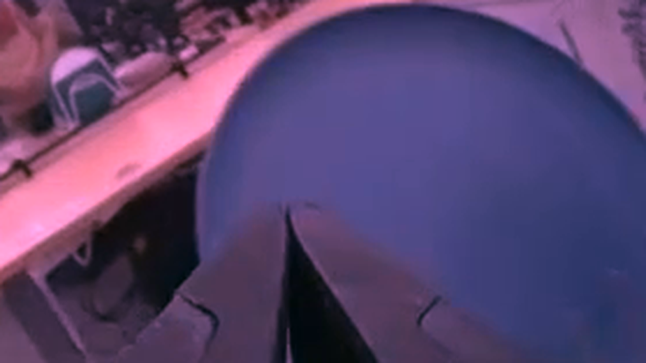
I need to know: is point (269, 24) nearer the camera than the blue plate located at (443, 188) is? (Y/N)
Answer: N
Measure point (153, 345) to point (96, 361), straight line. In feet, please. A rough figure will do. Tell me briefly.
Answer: About 8 feet.
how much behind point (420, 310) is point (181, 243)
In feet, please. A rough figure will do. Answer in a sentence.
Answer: My estimate is 7 feet.
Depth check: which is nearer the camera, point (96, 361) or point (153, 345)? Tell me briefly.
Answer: Going with point (153, 345).
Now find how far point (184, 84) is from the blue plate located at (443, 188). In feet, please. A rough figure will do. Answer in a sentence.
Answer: I'd say 6 feet.
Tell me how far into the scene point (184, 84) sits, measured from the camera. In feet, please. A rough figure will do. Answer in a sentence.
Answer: The camera is 8 feet from point (184, 84).
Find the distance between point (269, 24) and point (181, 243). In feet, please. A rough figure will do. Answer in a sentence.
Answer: That's roughly 3 feet.
